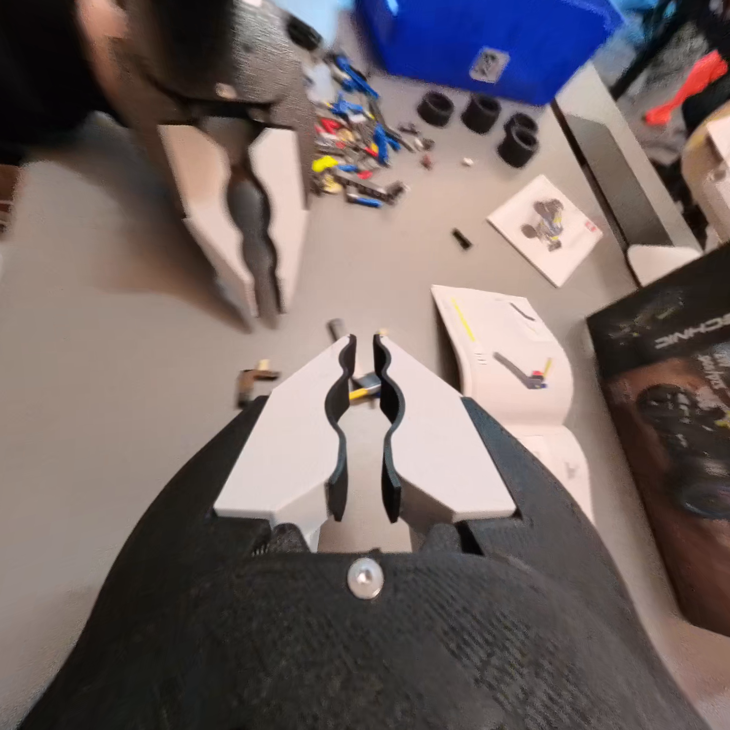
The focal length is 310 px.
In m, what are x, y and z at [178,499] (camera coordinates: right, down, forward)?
(-0.040, 0.029, 0.065)

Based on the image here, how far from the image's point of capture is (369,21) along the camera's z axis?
0.378 m

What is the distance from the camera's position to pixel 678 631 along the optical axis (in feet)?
0.748

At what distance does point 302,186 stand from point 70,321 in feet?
0.530

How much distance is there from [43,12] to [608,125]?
687 mm

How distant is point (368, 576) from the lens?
5.2 cm

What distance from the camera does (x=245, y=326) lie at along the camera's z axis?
0.702ft

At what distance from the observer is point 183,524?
61 mm

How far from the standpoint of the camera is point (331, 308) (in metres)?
0.238

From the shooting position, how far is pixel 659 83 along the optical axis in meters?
1.816

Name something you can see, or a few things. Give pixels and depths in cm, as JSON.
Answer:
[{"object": "blue bin", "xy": [474, 39], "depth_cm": 35.3}, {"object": "assembly", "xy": [361, 393], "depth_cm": 20.2}, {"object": "small booklet", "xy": [545, 229], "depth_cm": 34.7}, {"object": "black pin", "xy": [461, 238], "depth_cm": 30.1}, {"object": "dark set box", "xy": [671, 414], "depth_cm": 23.8}]

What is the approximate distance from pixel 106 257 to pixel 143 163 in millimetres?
89

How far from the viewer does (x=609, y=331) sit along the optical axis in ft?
0.945

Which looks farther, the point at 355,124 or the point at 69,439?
the point at 355,124

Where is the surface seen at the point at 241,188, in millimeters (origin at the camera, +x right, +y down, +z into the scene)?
(-102, -146, 253)

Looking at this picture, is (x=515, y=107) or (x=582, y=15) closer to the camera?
(x=582, y=15)

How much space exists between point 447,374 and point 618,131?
0.578 meters
